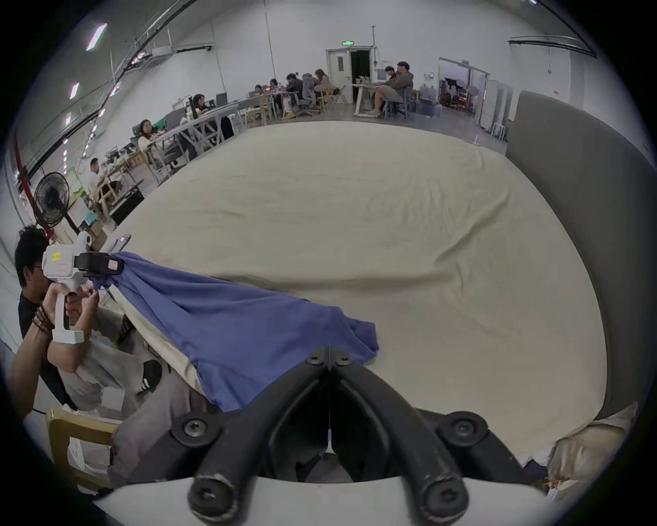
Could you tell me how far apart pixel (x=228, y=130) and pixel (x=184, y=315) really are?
3268 mm.
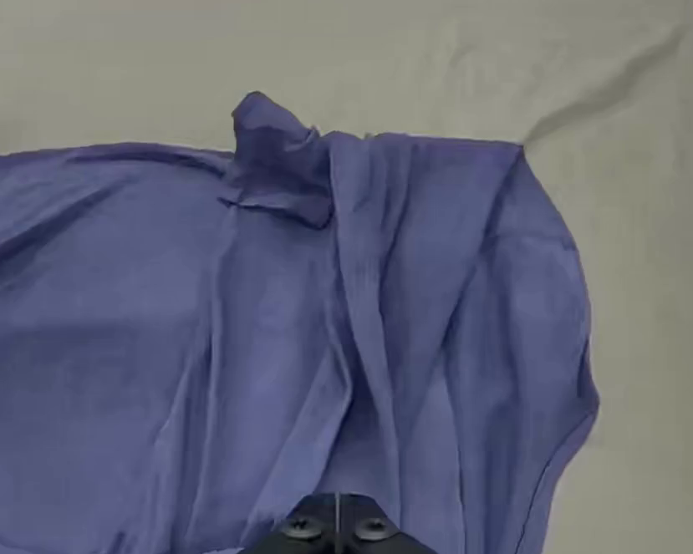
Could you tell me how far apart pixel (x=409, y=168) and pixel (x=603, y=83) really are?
246 mm.
